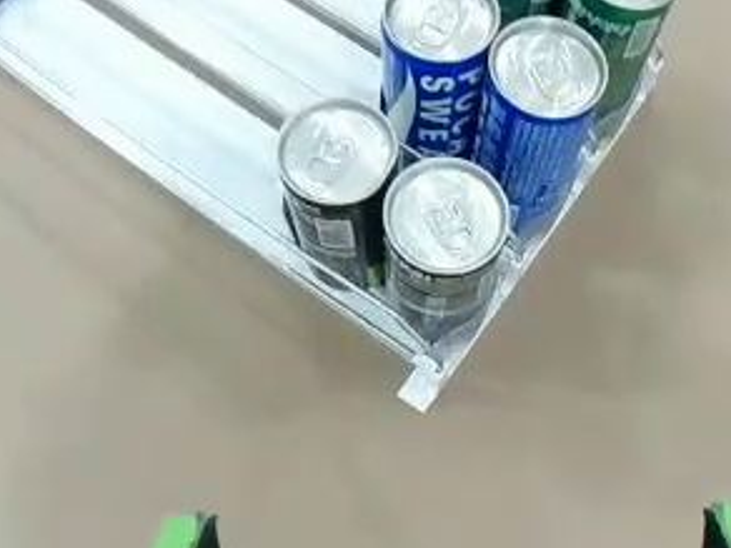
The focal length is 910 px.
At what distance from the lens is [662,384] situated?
0.467 m

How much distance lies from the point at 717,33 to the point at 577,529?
32.9cm

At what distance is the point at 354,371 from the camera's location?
47.4cm

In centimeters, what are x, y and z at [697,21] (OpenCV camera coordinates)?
(21.5, -16.6, 54.5)

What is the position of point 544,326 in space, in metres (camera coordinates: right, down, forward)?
(0.097, 0.029, 0.481)

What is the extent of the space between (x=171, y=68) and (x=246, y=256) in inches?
5.22

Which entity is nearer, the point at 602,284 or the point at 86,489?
the point at 86,489

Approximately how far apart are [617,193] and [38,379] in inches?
13.58

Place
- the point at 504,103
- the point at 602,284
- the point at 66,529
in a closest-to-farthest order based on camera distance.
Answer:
1. the point at 504,103
2. the point at 66,529
3. the point at 602,284

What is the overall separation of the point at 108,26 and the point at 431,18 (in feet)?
0.848

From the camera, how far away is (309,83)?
0.528m

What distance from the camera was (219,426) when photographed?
467 millimetres

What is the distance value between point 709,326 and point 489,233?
185 millimetres

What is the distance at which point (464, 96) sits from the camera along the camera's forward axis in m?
0.404

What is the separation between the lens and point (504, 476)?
454 millimetres

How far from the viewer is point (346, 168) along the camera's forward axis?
37.7 centimetres

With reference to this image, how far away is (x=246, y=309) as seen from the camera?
19.19 inches

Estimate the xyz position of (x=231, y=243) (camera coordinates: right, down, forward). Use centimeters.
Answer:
(-7.5, -1.6, 50.1)

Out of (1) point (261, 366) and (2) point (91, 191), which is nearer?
(1) point (261, 366)

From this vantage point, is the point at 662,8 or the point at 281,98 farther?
the point at 281,98

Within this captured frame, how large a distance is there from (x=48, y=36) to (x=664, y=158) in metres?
0.395

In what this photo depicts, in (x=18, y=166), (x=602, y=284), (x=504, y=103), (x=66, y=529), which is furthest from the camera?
(x=18, y=166)

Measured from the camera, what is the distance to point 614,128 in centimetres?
50.3
